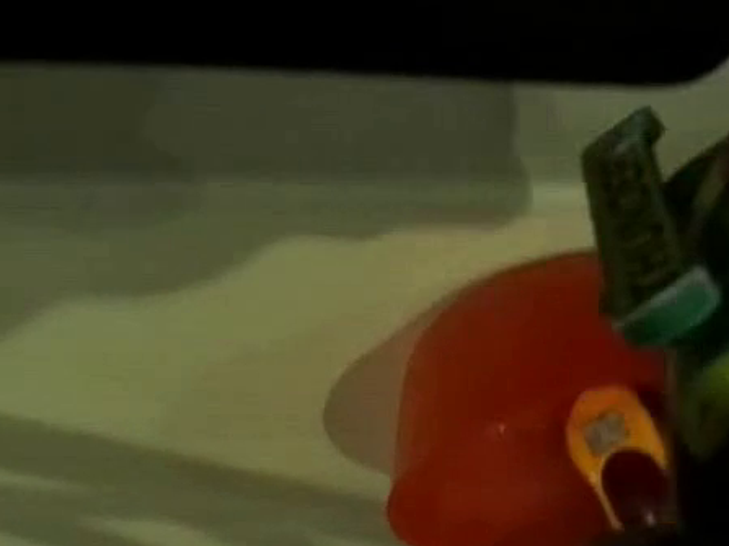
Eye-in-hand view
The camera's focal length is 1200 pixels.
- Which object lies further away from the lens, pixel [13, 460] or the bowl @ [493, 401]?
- Pixel [13, 460].
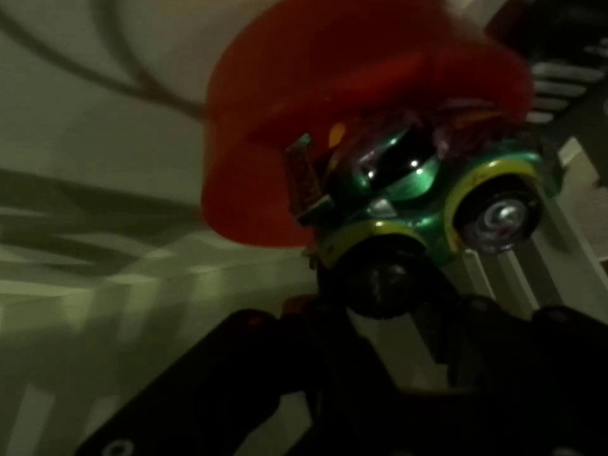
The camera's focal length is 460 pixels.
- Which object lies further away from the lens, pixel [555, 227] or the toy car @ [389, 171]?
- Pixel [555, 227].
